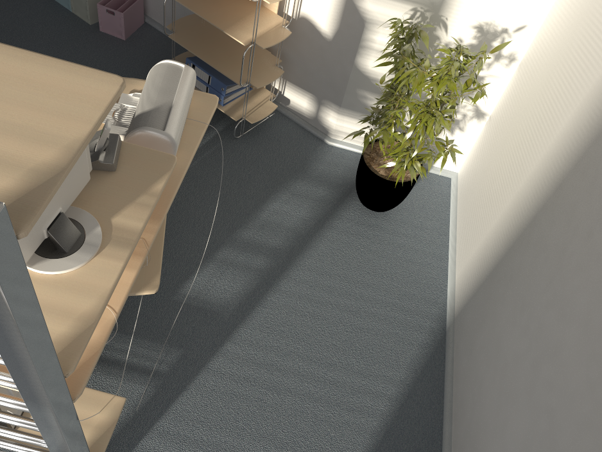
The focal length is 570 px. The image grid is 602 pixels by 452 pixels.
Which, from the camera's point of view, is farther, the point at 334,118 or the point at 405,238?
the point at 334,118

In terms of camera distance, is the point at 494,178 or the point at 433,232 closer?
the point at 494,178

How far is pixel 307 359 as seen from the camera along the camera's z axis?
255cm

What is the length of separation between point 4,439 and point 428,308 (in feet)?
6.25

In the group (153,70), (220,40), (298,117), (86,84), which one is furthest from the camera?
(298,117)

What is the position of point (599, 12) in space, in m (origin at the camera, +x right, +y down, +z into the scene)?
(1.10, -0.79, 2.10)

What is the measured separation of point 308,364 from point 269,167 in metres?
1.21

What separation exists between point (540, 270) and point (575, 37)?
0.97 meters

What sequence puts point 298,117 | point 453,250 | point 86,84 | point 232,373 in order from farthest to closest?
point 298,117, point 453,250, point 232,373, point 86,84

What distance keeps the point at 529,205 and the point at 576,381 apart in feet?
2.79

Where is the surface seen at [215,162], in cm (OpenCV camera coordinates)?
(-48, -36, 320)

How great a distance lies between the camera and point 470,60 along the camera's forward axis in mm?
2409

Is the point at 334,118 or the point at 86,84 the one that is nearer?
the point at 86,84

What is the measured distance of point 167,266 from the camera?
2719mm

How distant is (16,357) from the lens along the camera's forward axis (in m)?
1.18

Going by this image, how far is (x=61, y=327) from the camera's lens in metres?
1.50

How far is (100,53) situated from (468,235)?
2.51 metres

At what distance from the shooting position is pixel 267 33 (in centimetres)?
297

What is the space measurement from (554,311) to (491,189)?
104cm

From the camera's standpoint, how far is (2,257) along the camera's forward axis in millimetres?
940

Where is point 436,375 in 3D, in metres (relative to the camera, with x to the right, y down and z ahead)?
(0.62, 0.69, 2.61)

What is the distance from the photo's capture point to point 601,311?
61.9 inches

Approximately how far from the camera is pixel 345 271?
9.47ft
